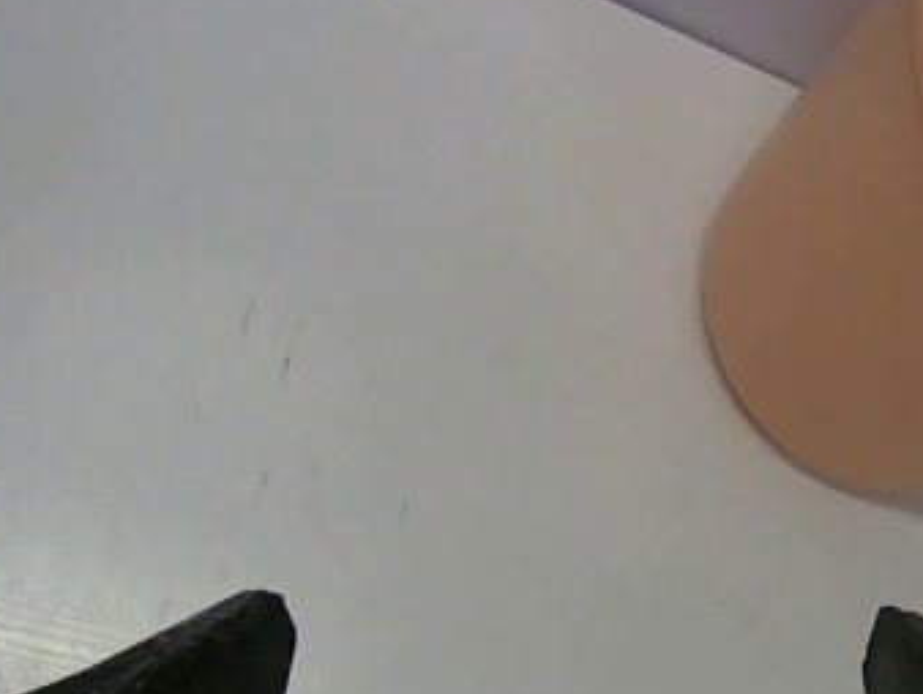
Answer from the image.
Input: Is the bin seen at [891, 296] positioned to the left or right of the gripper in this frame?
a: right
b: left
Output: a
Input: how far in front of the tool tip is the bin seen at [891, 296], along the approach
a: 9.5 inches
b: 2.0 inches
c: 4.3 inches
d: 0.9 inches
Output: a
